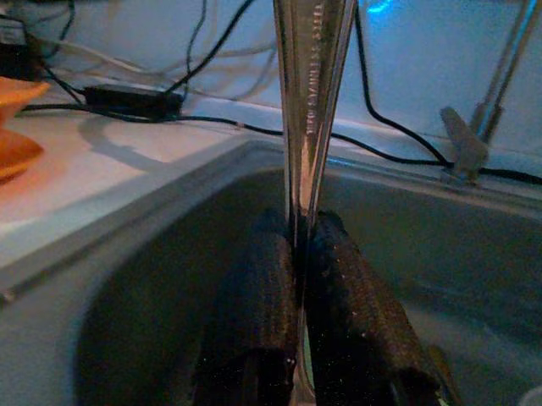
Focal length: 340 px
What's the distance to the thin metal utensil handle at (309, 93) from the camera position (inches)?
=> 3.1 in.
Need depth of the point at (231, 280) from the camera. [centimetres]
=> 6.8 cm.
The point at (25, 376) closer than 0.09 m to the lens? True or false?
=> False.
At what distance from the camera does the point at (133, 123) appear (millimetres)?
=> 454 mm.
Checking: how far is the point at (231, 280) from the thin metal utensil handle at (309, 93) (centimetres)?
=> 4.5 cm.
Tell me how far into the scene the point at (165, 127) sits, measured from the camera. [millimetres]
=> 456 mm.
